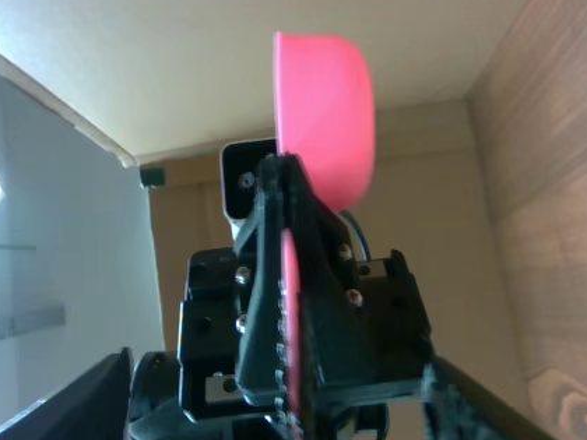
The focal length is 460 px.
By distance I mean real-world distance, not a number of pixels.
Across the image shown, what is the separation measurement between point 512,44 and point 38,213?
2.456 meters

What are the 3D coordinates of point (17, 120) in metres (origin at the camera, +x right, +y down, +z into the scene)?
(-1.580, -0.568, 2.510)

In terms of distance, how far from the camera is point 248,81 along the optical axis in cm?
75.6

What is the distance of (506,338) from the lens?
90.9 cm

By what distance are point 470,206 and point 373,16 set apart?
47.8cm

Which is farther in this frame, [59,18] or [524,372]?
[524,372]

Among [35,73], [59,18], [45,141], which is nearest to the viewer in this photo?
[59,18]

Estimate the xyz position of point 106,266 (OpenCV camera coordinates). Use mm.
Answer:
(-993, 245, 2378)

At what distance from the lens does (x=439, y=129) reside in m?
0.973

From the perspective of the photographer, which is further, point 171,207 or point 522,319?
point 171,207

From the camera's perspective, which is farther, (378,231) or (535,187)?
(378,231)

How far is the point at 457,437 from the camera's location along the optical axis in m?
0.079

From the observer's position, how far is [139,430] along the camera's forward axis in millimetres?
242

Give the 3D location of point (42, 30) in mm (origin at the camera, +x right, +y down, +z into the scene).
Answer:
(-314, -238, 547)

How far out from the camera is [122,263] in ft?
7.809

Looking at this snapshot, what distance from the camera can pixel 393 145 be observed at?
971 millimetres

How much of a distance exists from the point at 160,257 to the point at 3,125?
2166 mm

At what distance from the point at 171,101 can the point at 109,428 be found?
76.0 cm

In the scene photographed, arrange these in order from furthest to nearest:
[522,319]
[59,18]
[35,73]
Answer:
1. [522,319]
2. [35,73]
3. [59,18]

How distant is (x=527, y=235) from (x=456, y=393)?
2.623 feet

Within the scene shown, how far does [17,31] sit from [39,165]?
2210 mm

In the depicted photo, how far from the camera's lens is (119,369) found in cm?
8.8

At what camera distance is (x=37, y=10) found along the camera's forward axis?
514mm
